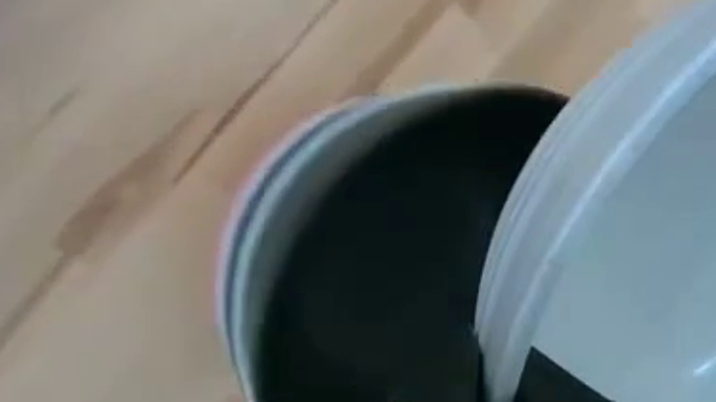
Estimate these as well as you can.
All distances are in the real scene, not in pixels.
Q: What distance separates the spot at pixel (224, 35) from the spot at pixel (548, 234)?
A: 25.2 cm
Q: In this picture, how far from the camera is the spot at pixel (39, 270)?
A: 28.5 cm
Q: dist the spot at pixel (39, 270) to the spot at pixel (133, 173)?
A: 5.8 cm
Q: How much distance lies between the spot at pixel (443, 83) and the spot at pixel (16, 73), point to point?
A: 20.0 cm
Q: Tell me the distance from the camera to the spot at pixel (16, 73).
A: 27.5 cm
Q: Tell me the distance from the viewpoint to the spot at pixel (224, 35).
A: 30.1 cm
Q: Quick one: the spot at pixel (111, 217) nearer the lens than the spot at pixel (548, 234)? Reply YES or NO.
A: NO
